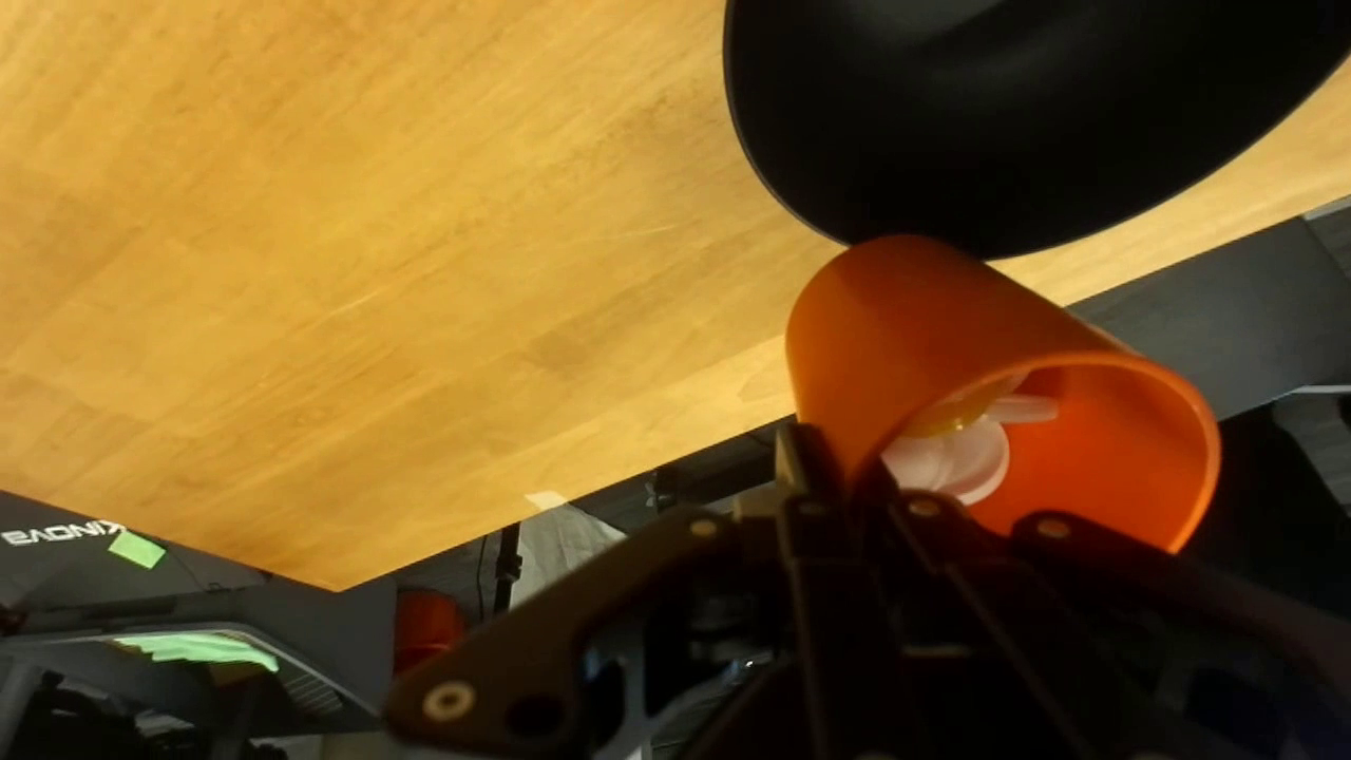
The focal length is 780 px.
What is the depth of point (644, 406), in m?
0.46
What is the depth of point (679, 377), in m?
0.44
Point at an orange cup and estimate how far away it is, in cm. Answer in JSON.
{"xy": [916, 328], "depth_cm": 15.7}
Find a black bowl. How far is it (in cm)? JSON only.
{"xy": [987, 125], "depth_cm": 27.7}
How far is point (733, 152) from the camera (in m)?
0.31
